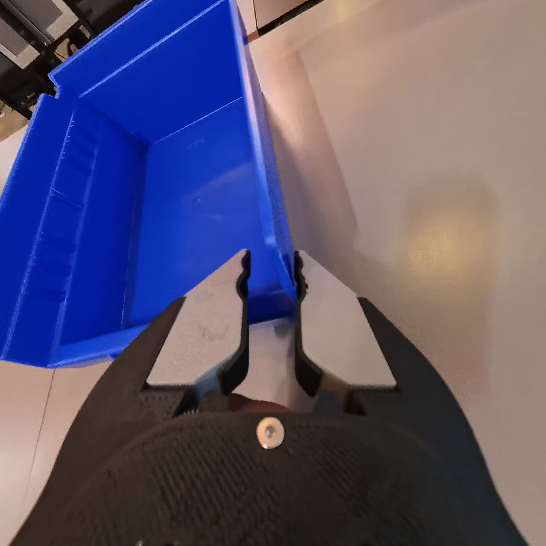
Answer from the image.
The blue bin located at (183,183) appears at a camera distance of 26.3 cm.
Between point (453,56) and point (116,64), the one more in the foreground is point (453,56).
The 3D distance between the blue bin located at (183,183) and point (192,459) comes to 27.3 cm.
